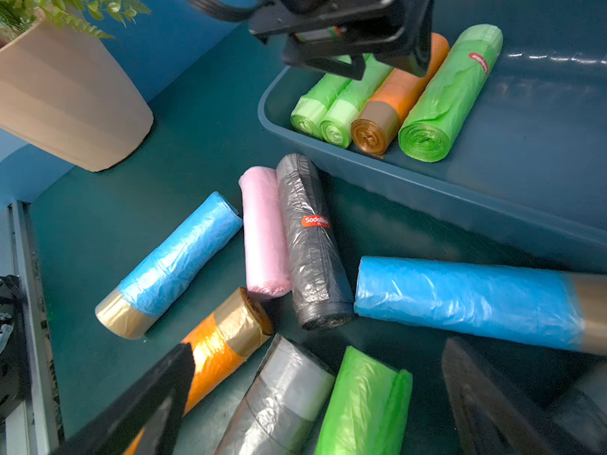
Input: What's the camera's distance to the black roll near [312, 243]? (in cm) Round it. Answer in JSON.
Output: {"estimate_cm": 21}
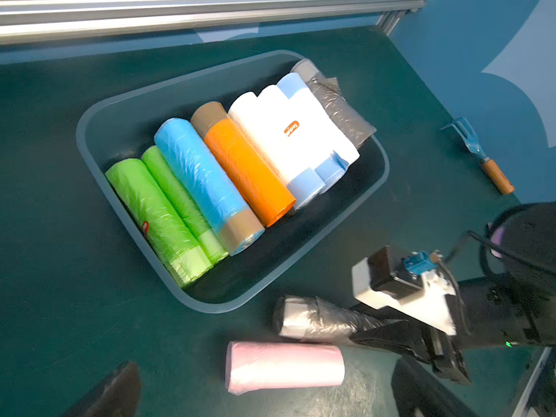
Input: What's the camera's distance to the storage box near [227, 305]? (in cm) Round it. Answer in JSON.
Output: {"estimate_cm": 22}
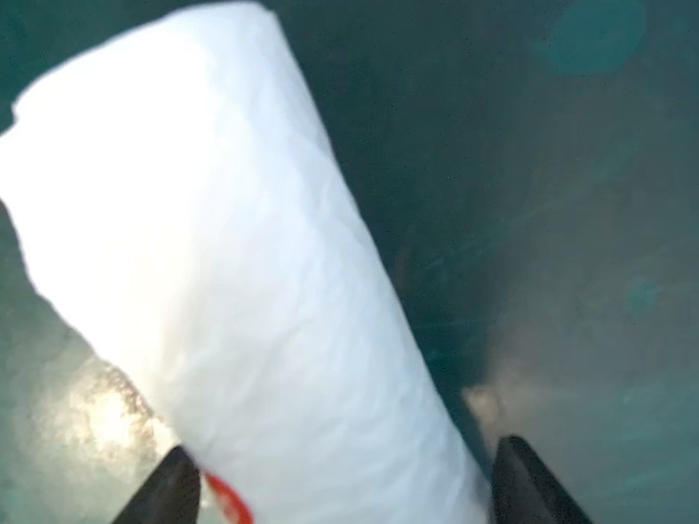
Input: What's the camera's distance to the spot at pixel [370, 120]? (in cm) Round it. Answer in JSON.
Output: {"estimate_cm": 10}
